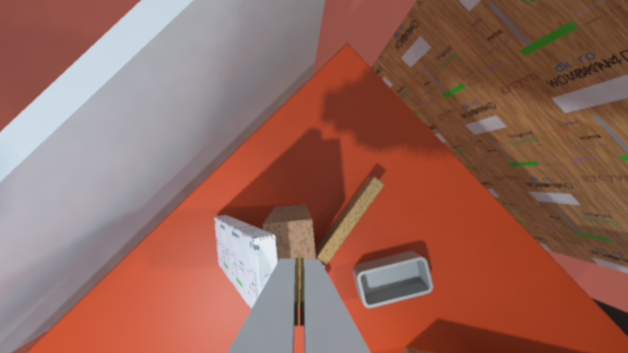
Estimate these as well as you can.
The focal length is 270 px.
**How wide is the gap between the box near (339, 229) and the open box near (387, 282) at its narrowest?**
about 3 centimeters

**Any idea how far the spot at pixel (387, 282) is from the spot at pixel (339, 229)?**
about 9 centimeters

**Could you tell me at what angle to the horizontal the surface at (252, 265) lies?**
about 64°

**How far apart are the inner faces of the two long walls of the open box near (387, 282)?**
about 3 centimeters

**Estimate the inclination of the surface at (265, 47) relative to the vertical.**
about 0°

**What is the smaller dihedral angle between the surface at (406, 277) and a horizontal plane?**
about 0°

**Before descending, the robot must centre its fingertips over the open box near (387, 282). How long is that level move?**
about 11 centimeters

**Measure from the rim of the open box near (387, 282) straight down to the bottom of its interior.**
about 2 centimeters

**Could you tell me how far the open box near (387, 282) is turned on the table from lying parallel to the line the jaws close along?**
about 14°

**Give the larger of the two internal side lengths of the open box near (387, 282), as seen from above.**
about 7 centimeters

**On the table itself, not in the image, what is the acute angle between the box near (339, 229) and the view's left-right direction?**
about 54°

